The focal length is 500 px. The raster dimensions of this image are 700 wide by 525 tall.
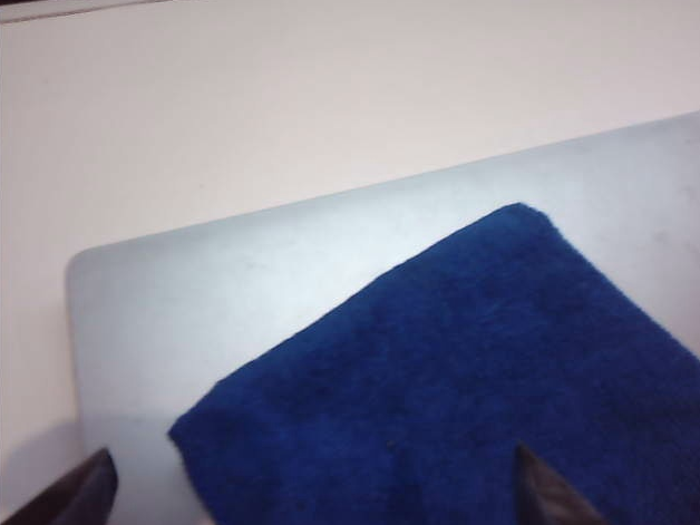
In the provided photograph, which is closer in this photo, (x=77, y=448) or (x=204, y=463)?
(x=204, y=463)

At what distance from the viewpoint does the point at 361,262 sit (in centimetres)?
20.7

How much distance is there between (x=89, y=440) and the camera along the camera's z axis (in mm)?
171

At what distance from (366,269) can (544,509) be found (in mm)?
133

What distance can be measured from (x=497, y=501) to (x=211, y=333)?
0.112 m

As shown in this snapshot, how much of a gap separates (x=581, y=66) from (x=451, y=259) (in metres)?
0.194

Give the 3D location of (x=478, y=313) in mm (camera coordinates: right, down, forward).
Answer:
(44, 18, 173)

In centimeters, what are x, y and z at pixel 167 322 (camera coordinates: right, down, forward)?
(-6.8, 2.2, 19.1)

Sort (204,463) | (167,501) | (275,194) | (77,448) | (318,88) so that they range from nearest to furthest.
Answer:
(204,463) < (167,501) < (77,448) < (275,194) < (318,88)

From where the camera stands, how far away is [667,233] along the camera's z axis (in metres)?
0.222

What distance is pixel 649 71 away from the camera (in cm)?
30.2

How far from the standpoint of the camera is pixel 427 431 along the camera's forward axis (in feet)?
0.512

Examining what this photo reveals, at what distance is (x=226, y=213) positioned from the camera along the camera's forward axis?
0.782 feet

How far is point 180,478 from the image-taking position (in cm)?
16.7

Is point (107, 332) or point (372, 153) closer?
point (107, 332)

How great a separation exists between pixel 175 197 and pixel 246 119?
0.192ft

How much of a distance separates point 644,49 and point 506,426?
0.900 feet

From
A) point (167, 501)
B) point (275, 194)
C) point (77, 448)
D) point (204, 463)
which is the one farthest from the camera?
point (275, 194)

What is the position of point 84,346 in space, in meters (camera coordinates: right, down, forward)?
(-0.096, 0.030, 0.185)

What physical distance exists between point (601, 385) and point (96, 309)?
0.587ft

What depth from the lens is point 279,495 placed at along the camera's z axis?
0.139 meters

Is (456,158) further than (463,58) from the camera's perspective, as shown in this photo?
No

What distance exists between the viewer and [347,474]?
146 mm
